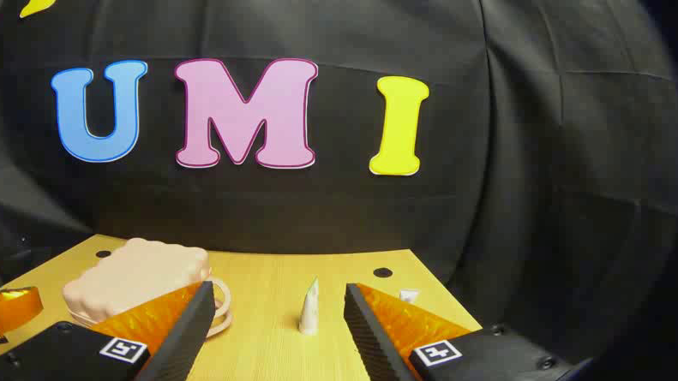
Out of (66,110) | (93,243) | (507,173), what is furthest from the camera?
(507,173)

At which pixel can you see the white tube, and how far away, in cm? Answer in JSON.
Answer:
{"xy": [310, 307], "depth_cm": 45.8}

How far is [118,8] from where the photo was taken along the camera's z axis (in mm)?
392

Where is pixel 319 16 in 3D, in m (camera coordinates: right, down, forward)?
(-0.026, -0.522, 0.596)

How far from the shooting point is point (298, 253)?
833mm

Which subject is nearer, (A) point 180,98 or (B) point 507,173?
(A) point 180,98

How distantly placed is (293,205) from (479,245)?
0.712 m

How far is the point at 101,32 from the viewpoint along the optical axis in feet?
1.311

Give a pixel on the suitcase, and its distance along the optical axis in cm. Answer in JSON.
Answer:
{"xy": [136, 282], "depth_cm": 35.3}

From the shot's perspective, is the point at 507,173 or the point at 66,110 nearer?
the point at 66,110

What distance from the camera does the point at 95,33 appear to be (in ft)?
1.287

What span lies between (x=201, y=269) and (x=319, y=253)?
1.352 ft

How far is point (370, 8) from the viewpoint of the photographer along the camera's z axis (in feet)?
2.061

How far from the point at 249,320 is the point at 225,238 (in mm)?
332

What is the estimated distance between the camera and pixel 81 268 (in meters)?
0.482

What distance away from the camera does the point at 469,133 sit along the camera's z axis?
833 mm

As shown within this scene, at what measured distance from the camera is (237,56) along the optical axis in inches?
22.24

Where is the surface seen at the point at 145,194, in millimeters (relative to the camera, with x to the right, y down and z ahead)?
(-531, 26, 624)

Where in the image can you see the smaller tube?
[408,295]

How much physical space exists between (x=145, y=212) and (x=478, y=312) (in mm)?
1226
